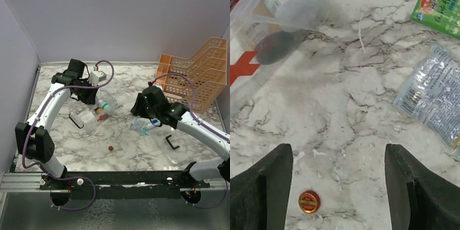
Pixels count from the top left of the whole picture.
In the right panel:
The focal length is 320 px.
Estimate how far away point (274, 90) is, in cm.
37.6
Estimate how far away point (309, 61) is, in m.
0.352
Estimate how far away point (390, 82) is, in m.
0.317
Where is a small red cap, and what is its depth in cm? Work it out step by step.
Pixel: (308, 201)
Edges: (309, 190), (309, 213)
Size in pixels = 213 − 190 = 23 px
Actual size ≈ 2.6 cm
Distance from the camera = focal length × actual size / size in pixels = 320 × 2.6 / 23 = 36.2 cm
